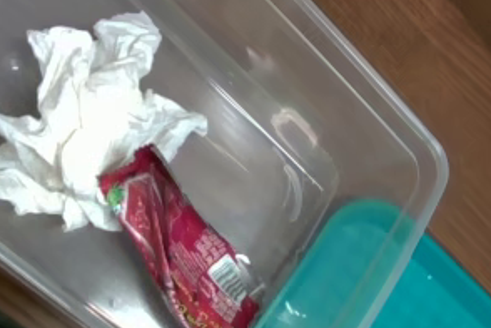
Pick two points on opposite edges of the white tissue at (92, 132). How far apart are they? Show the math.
True size ≈ 12.4 cm
Endpoints: (65, 225), (128, 14)
Size in pixels = √((128 - 65)² + (225 - 14)²) = 220 px
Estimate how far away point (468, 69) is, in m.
0.45
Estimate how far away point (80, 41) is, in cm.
28.3
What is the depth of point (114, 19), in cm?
30.3
